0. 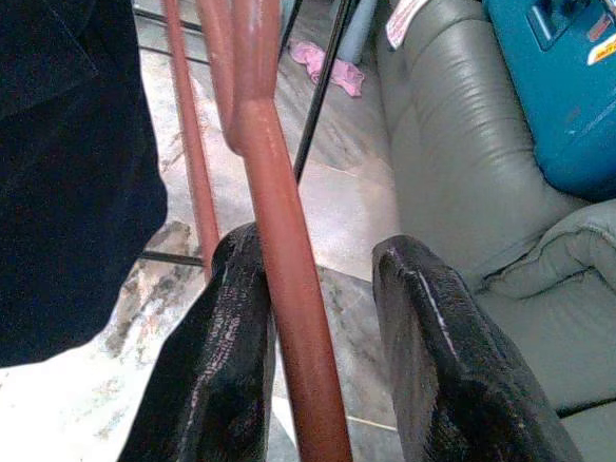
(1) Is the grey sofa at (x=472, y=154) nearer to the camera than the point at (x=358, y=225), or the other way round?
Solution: grey sofa at (x=472, y=154)
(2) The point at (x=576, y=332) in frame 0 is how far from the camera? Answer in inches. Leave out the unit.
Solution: 21.8
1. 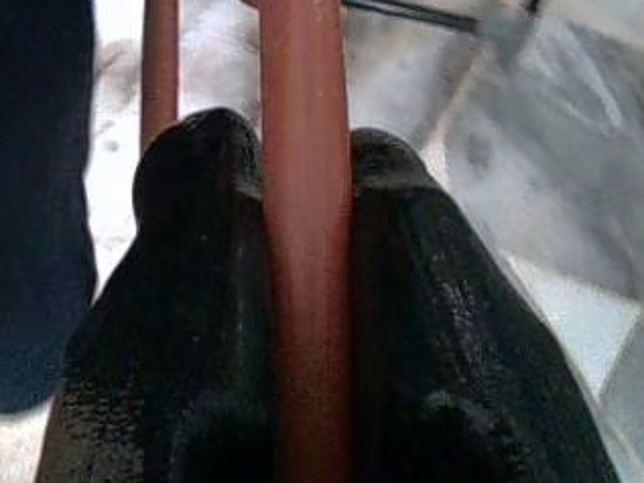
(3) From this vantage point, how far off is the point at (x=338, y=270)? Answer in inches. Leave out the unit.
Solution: 2.9
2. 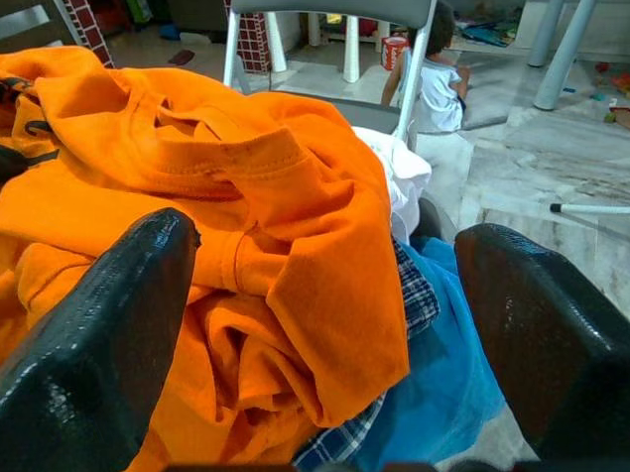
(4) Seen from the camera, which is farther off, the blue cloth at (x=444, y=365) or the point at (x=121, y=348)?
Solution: blue cloth at (x=444, y=365)
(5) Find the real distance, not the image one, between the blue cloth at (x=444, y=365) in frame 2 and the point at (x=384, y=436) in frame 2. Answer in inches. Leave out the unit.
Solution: 2.0
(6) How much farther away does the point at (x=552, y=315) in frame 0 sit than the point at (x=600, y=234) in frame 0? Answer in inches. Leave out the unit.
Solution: 3.1
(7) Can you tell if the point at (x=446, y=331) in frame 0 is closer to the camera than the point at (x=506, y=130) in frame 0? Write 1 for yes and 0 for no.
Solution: 1
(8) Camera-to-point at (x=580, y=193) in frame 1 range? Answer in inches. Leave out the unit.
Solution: 34.5
